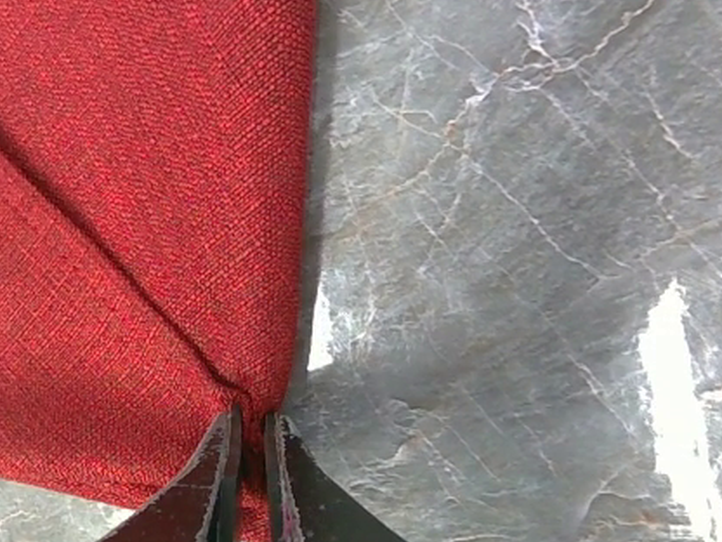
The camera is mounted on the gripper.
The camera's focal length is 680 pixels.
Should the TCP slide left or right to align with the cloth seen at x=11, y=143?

Left.

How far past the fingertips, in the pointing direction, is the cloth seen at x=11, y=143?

58 mm.

